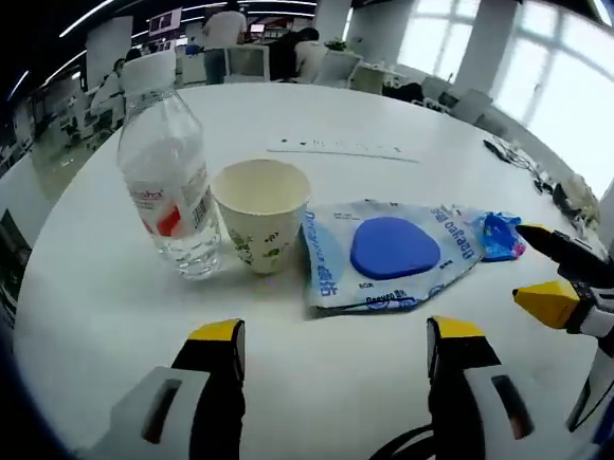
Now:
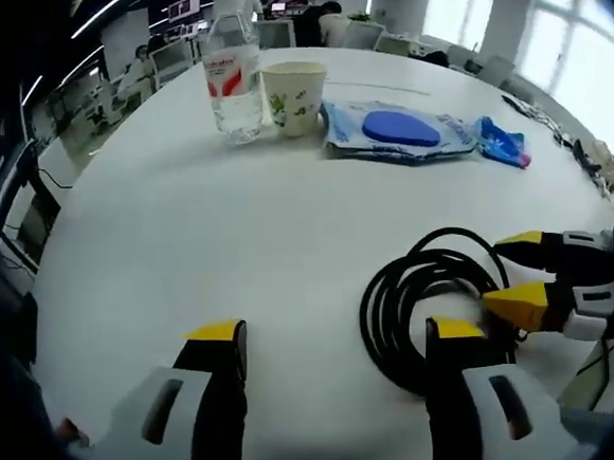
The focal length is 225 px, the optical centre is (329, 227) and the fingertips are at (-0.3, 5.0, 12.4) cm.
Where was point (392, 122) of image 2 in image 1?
[386, 239]
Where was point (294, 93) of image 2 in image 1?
[263, 236]
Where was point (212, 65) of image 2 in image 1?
[136, 195]
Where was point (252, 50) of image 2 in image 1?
[188, 174]
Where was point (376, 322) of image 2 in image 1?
out of view
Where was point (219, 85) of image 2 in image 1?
[152, 223]
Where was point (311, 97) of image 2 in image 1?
[286, 236]
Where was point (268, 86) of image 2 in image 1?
[225, 216]
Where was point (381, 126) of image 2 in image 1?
[375, 254]
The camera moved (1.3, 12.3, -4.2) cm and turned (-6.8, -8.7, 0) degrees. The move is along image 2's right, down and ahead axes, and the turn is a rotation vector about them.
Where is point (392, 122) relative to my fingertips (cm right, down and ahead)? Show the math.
Same point in image 1: (386, 239)
Lens distortion: too large to triangulate
Depth by eye: about 25.8 cm
Right of the camera: about 8.1 cm
Down from the camera: about -13.6 cm
Offset = (right, down, depth) - fingertips = (8.1, -13.6, 25.8) - (-0.3, 5.0, 12.4) = (8.4, -18.6, 13.4) cm
Between the fingers? no
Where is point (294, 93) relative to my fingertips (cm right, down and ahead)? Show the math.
Same point in image 1: (263, 236)
Lens distortion: too large to triangulate
Depth by eye: about 19.5 cm
Right of the camera: about -3.5 cm
Down from the camera: about -13.5 cm
Offset = (right, down, depth) - fingertips = (-3.5, -13.5, 19.5) - (-0.3, 5.0, 12.4) = (-3.2, -18.5, 7.1) cm
Between the fingers? no
